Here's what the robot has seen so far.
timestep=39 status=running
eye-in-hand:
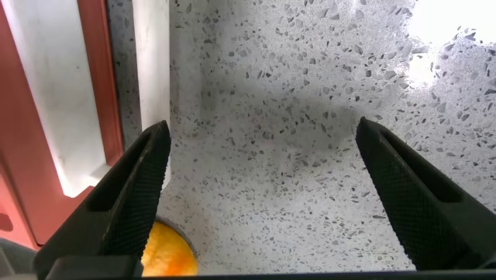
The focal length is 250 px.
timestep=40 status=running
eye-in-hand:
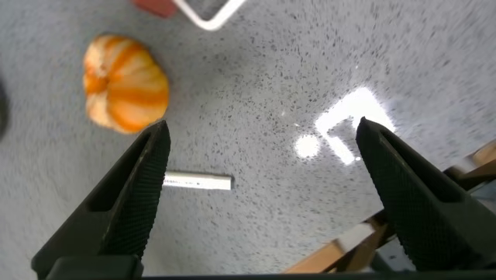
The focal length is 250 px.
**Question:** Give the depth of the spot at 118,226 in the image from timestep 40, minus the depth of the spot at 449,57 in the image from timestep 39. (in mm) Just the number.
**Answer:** -42

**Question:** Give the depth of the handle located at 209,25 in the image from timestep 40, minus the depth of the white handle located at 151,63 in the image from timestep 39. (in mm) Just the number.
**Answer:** 114

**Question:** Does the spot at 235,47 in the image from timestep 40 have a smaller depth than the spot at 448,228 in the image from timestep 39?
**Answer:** no

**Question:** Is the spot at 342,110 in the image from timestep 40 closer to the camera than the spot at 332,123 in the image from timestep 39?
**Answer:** no

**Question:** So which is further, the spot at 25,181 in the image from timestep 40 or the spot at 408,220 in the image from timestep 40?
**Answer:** spot at 25,181 in the image from timestep 40

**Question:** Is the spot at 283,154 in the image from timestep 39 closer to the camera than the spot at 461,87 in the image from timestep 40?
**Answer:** yes

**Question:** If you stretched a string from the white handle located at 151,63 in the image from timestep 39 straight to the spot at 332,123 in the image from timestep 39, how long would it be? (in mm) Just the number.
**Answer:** 102

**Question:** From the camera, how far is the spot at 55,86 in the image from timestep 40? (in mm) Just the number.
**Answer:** 314

